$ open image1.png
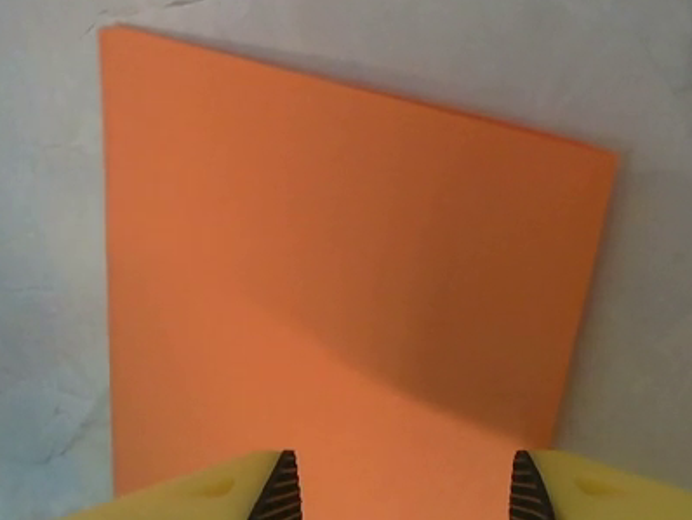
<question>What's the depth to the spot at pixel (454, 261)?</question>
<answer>9.8 centimetres from the camera.</answer>
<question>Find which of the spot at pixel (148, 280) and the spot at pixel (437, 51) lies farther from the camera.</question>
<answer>It would be the spot at pixel (148, 280).</answer>
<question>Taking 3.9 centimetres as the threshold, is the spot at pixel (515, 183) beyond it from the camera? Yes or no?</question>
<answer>yes</answer>
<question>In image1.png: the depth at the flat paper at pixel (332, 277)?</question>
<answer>That's 11.2 centimetres.</answer>
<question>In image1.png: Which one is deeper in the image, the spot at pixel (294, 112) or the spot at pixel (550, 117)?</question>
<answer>It would be the spot at pixel (294, 112).</answer>
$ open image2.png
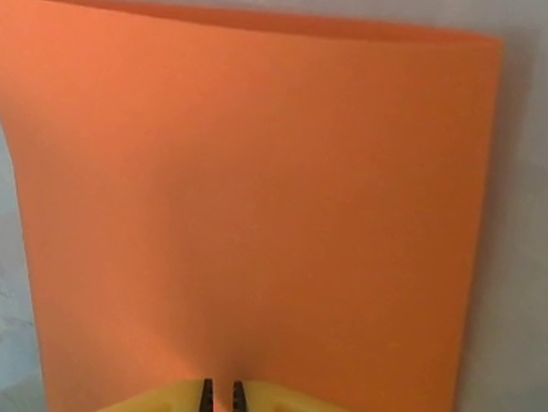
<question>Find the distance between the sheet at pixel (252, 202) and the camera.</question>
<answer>Estimated at 7.7 centimetres.</answer>
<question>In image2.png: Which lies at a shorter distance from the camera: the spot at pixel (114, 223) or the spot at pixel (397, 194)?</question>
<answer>Closer: the spot at pixel (397, 194)</answer>
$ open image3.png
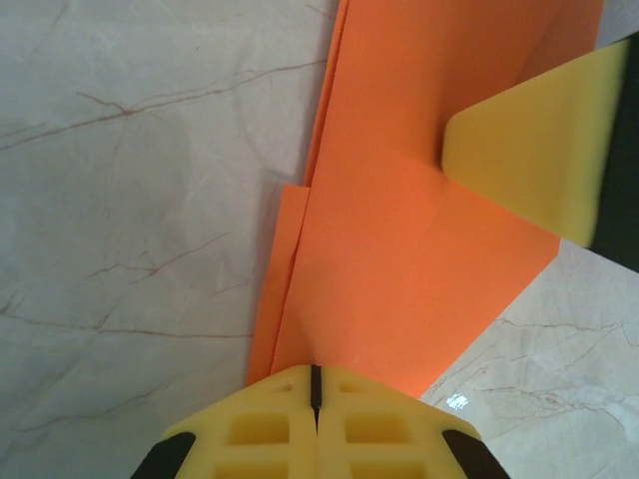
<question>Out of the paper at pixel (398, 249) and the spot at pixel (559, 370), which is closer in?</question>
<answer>The paper at pixel (398, 249) sits closer.</answer>
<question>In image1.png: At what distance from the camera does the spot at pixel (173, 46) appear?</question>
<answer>Estimated at 11.7 centimetres.</answer>
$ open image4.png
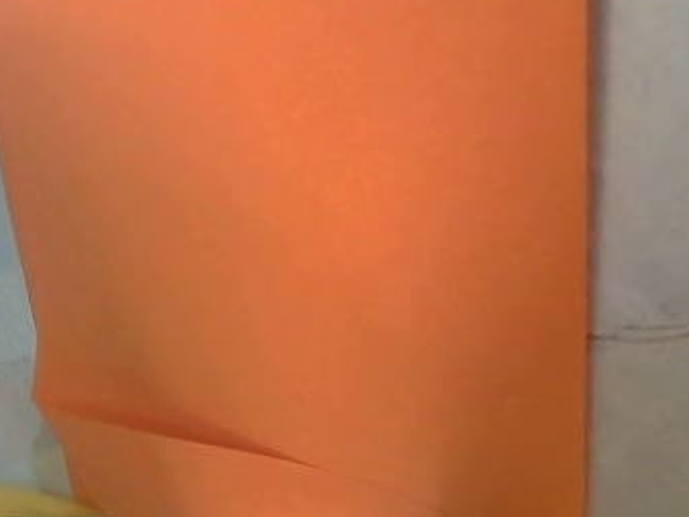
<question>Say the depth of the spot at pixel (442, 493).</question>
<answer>About 8.7 centimetres.</answer>
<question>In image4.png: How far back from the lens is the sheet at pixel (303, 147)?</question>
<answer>Looks like 8.8 centimetres.</answer>
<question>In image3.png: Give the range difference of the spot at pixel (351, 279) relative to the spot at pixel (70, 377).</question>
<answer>The gap is 2.3 centimetres.</answer>
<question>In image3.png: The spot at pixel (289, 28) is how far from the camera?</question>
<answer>Estimated at 7.9 centimetres.</answer>
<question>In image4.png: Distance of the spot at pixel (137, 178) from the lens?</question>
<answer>10.8 centimetres, roughly.</answer>
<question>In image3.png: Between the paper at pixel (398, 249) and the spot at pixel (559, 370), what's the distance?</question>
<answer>~9.8 centimetres</answer>
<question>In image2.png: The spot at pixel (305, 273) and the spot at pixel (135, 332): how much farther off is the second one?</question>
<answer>3.1 centimetres.</answer>
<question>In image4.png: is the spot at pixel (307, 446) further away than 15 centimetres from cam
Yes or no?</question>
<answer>no</answer>
